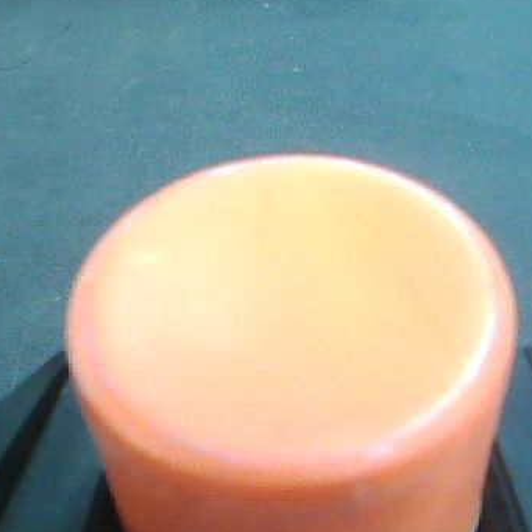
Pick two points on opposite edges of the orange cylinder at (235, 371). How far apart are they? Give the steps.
Real size ≈ 4.5 cm
Opposite edges: (70, 371), (510, 371)
Size in the image = 510 − 70 = 440 px
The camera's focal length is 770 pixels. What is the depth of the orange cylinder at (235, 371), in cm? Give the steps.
Distance from the camera = focal length × real size / size in the image = 770 × 4.5 / 440 = 7.9 cm
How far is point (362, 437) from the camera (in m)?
0.072
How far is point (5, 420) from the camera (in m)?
0.093
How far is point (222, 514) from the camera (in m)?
0.074
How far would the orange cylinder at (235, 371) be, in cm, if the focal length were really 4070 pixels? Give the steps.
Distance from the camera = focal length × real size / size in the image = 4070 × 4.5 / 440 = 41.6 cm
